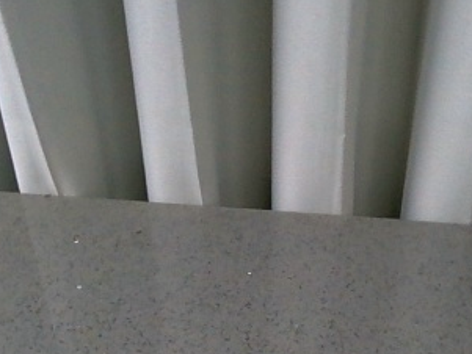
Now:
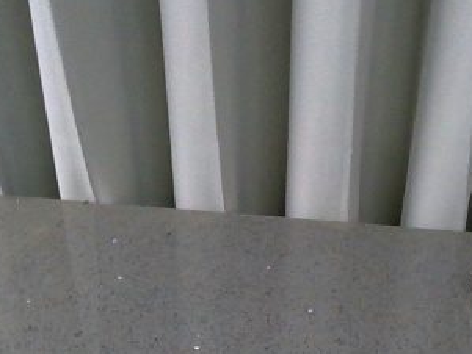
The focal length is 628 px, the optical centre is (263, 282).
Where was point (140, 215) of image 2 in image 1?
[107, 210]
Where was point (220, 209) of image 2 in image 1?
[197, 201]
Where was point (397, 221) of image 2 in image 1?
[397, 213]
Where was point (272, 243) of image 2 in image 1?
[254, 242]
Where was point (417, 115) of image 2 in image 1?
[420, 94]
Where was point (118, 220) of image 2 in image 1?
[82, 216]
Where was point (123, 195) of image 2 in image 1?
[88, 185]
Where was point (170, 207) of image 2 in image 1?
[141, 200]
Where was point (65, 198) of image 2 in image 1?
[24, 190]
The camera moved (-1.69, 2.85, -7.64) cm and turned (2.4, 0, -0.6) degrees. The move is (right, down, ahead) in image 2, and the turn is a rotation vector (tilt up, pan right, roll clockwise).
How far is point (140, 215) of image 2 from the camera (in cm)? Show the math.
Same point in image 1: (107, 210)
Lens distortion: small
With the camera's turn undone = (107, 210) rotated by (-2.4, 0, 0.6) degrees = (108, 235)
Disparity in x = 108 - 140 = -32 px
Pixels from centre = 108 - 263 = -155 px
Depth = (focal length * move right - pixels from centre * move ahead) / disparity = (628 * (-1.69) - (-155) * (-7.64)) / (-32) = (-1061.32 - 1184.2) / (-32) = -2245.52 / (-32) = 70.2 cm
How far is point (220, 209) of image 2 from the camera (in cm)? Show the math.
Same point in image 1: (197, 201)
Lens distortion: small
With the camera's turn undone = (197, 201) rotated by (-2.4, 0, 0.6) degrees = (198, 227)
Disparity in x = 198 - 220 = -22 px
Pixels from centre = 198 - 263 = -65 px
Depth = (focal length * move right - pixels from centre * move ahead) / disparity = (628 * (-1.69) - (-65) * (-7.64)) / (-22) = (-1061.32 - 496.6) / (-22) = -1557.92 / (-22) = 70.8 cm
